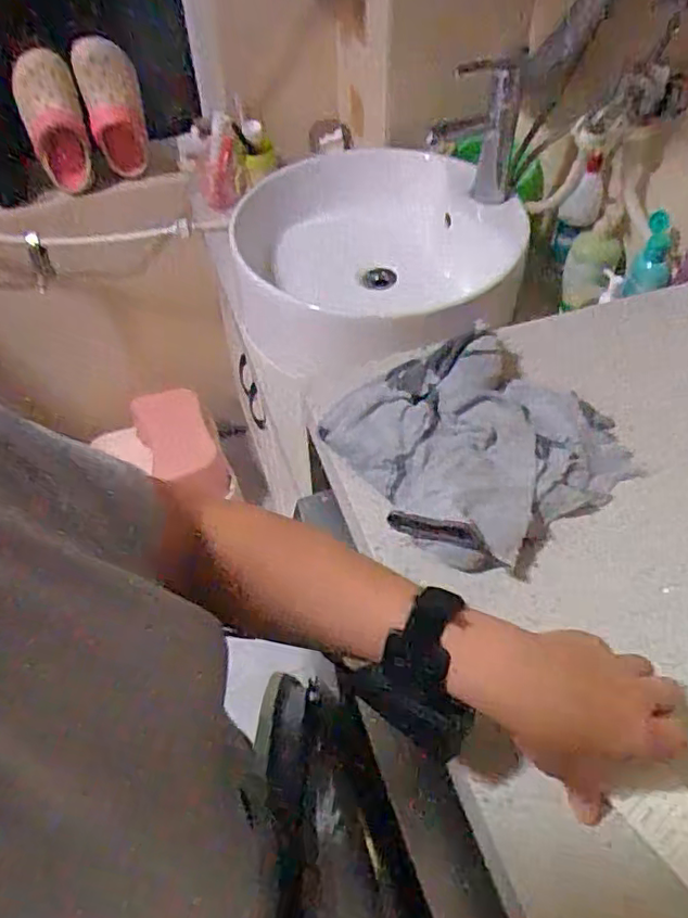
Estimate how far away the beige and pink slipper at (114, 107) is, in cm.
126.0
